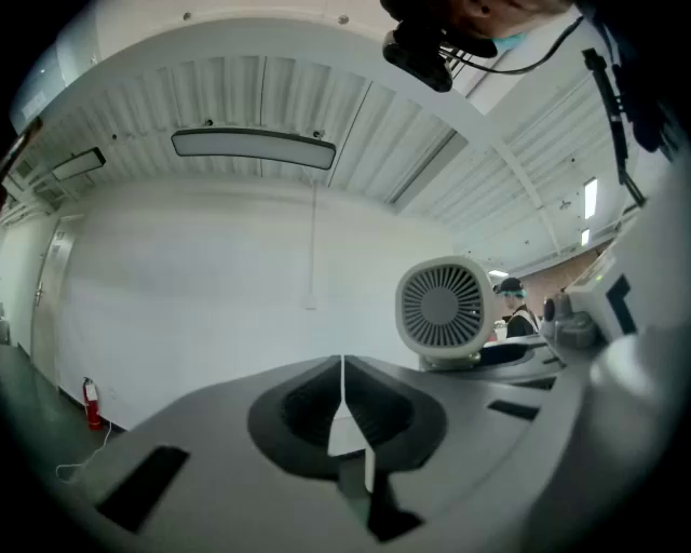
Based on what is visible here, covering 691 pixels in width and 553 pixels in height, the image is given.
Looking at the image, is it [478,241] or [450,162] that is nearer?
[450,162]

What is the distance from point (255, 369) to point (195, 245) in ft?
3.597

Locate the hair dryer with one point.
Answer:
[441, 305]

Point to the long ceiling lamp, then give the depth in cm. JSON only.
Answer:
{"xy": [254, 148], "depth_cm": 85.3}

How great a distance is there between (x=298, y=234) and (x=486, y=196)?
100.55 inches

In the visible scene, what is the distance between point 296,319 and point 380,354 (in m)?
0.796

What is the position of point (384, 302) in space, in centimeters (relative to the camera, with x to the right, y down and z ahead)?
(37.2, 25.8, 153.9)

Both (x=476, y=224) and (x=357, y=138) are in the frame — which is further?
(x=476, y=224)

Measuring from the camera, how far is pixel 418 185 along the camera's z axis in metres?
1.627

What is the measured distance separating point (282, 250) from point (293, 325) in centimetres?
62.9

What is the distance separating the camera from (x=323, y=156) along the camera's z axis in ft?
3.248

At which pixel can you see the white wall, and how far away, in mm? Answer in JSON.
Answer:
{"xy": [194, 282], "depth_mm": 984}

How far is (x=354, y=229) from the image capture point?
166.4cm

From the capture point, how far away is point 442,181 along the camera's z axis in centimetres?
163.1

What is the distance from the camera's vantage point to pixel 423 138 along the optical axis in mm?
1135

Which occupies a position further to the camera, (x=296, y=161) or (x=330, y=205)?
(x=330, y=205)

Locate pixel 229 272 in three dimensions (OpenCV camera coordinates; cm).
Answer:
(-90.5, -2.8, 110.5)

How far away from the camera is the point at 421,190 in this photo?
1.602 metres

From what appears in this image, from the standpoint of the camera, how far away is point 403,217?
2.038 m

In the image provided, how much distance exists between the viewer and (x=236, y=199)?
1288 millimetres
